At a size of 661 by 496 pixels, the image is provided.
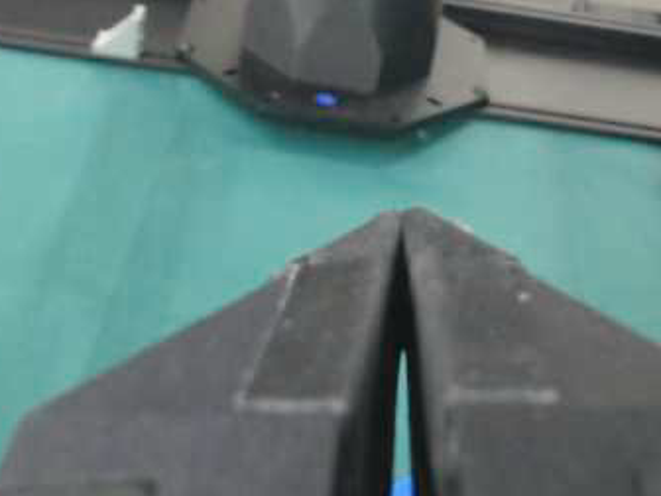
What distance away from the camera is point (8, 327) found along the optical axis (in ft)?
1.761

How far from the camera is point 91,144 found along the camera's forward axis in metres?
0.672

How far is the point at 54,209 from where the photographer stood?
0.617 m

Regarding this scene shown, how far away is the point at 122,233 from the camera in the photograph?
1.985 ft

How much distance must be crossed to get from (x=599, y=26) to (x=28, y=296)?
0.478 m

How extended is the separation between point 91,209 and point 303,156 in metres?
0.125

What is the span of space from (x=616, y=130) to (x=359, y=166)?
0.579ft

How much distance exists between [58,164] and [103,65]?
0.116 meters

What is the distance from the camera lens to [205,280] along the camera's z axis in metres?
0.580

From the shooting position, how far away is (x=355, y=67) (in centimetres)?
67.8

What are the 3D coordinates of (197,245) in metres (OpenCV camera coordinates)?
(-0.062, -0.001, 0.603)

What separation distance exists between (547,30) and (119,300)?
0.432m

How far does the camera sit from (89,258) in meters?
0.585

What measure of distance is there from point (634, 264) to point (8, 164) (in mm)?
318

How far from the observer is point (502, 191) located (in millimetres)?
688

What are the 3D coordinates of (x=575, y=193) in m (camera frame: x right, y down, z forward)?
(0.134, -0.030, 0.696)

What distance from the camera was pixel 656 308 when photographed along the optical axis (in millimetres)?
610

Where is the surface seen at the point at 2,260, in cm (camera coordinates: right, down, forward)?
(-14.5, 0.5, 57.6)
